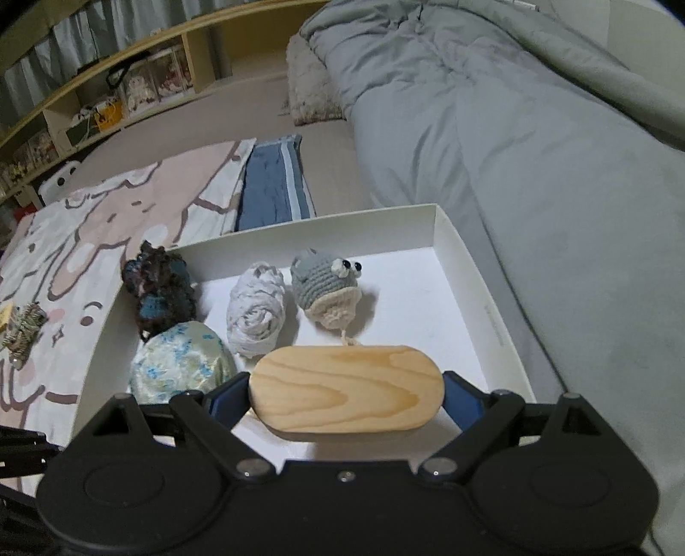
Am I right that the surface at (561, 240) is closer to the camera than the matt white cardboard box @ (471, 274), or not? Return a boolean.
true
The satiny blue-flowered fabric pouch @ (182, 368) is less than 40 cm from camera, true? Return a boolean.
true
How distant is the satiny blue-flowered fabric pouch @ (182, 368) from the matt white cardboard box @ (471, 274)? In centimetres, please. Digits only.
22.6
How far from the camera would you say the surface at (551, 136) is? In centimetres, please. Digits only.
20.6
